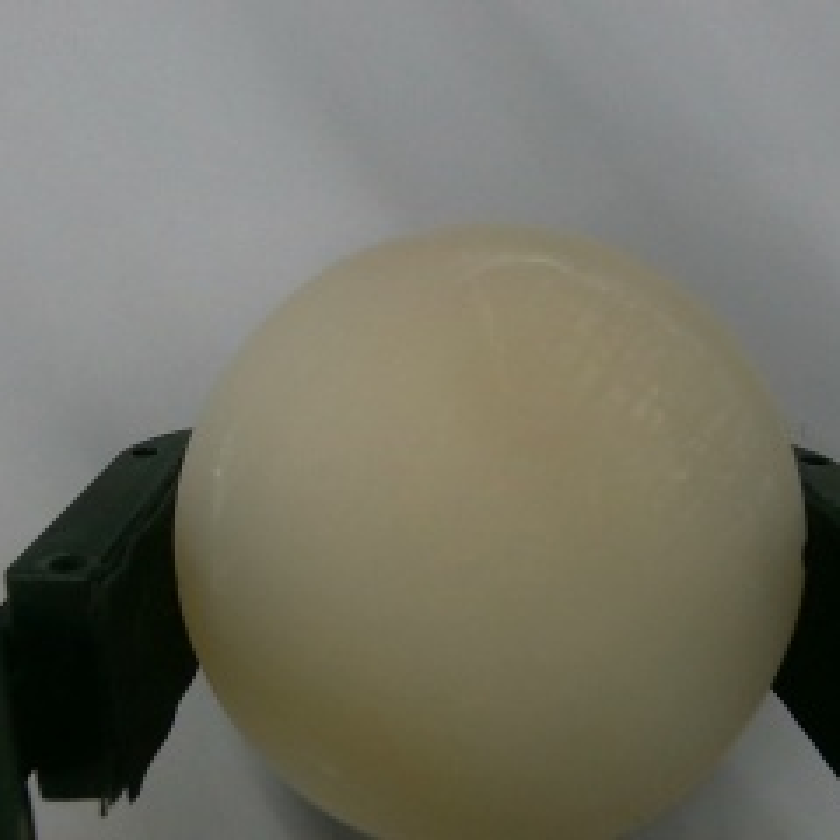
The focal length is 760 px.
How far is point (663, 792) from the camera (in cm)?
6.8
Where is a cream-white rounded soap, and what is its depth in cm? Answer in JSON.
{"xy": [491, 509], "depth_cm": 6.7}
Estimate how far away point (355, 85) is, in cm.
12.6
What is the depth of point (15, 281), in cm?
12.6
